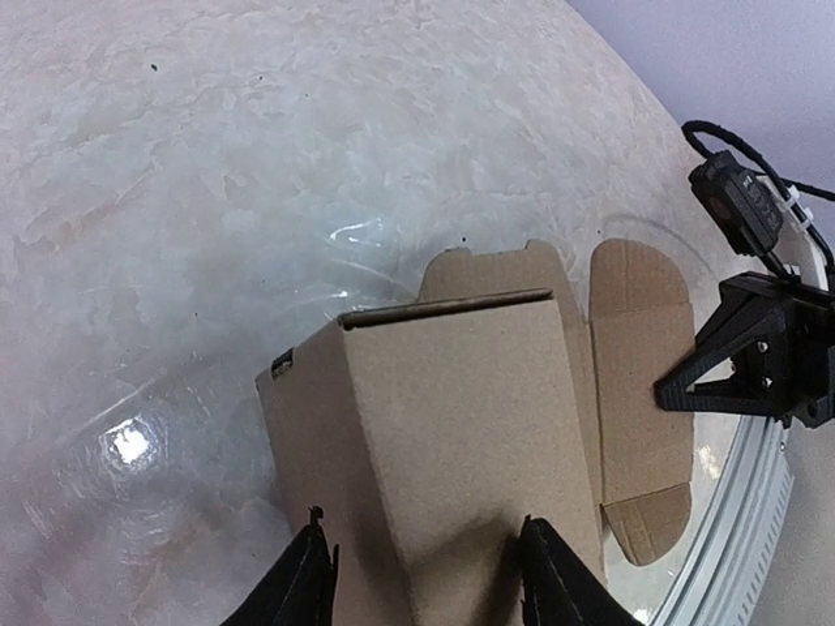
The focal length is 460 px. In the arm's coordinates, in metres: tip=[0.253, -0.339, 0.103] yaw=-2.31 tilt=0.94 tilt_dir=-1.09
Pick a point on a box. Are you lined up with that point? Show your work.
Box: at (436, 420)
Spot straight below the gripper: (424, 541)
Gap right in the image ≈ -0.002 m
Gap up in the image ≈ 0.026 m
Image right, in the arm's axes = (cos(yaw), sin(yaw)) = (cos(-2.31), sin(-2.31)) = (-0.674, -0.739)
Image up, in the arm's axes = (-sin(yaw), cos(yaw)) = (0.739, -0.674)
Move = gap right × image right + gap up × image up = -0.002 × (-0.674, -0.739) + 0.026 × (0.739, -0.674) = (0.021, -0.016) m
New position = tip + move = (0.253, -0.339) + (0.021, -0.016) = (0.274, -0.355) m
Distance to move = √(0.021² + (-0.016)²) = 0.026 m
Lined up (within 0.02 m)? 0.026 ≥ 0.02, so no
